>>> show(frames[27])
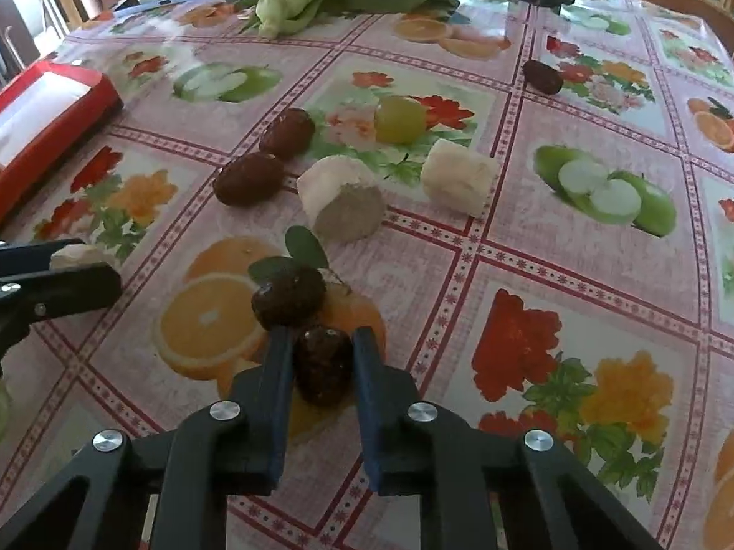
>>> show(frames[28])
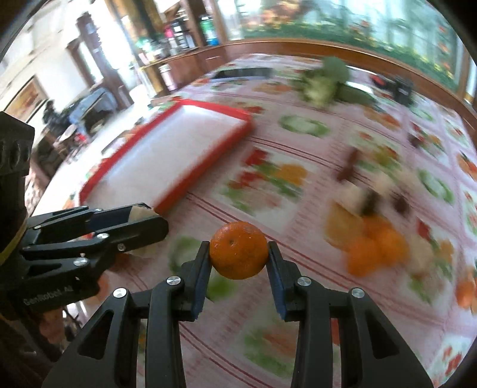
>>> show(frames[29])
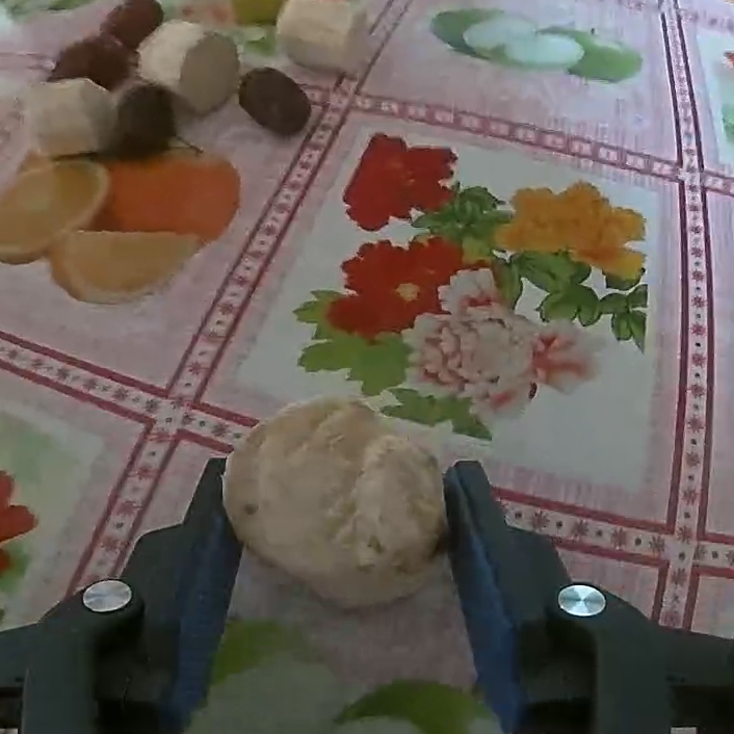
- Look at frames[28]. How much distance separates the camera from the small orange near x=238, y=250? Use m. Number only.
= 0.097
